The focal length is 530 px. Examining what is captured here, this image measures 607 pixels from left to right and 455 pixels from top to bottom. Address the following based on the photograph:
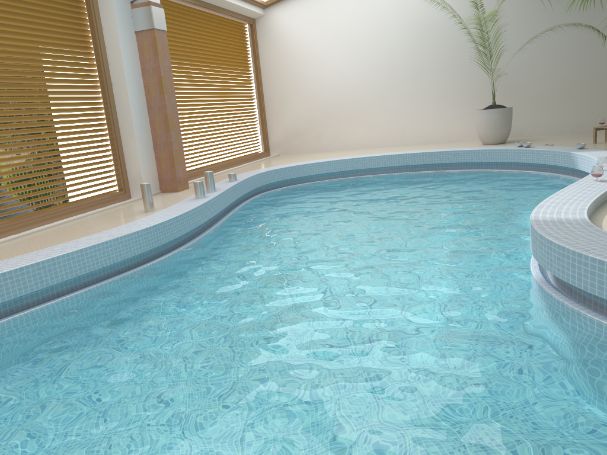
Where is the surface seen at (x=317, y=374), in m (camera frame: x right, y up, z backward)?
(0.07, -0.69, -2.46)

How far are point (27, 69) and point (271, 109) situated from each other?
647 cm

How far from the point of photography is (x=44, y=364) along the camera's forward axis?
9.36ft

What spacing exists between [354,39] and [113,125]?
6.00m

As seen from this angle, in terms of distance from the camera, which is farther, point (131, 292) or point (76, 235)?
point (76, 235)

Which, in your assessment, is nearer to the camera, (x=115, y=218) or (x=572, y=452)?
(x=572, y=452)

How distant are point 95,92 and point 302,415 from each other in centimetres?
612

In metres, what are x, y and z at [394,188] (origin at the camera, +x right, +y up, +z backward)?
(1.30, 0.56, -7.52)

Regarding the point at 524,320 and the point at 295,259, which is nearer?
the point at 524,320

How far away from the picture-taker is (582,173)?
6.80 metres

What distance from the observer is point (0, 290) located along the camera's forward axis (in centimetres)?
357

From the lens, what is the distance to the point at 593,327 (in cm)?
264

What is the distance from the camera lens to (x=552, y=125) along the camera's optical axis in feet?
33.7

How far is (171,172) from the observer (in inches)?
291

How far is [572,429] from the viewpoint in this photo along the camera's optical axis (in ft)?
6.17

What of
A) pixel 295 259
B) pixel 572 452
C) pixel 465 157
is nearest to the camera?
pixel 572 452

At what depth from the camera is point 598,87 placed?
32.4 ft

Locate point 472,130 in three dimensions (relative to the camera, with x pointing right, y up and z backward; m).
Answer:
(3.45, 1.99, -10.73)

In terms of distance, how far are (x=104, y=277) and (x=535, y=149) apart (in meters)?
6.15

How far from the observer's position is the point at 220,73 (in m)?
10.6

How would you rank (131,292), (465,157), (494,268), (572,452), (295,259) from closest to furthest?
(572,452) < (494,268) < (131,292) < (295,259) < (465,157)

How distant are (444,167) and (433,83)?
9.03 ft

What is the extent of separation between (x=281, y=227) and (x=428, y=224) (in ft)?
5.12
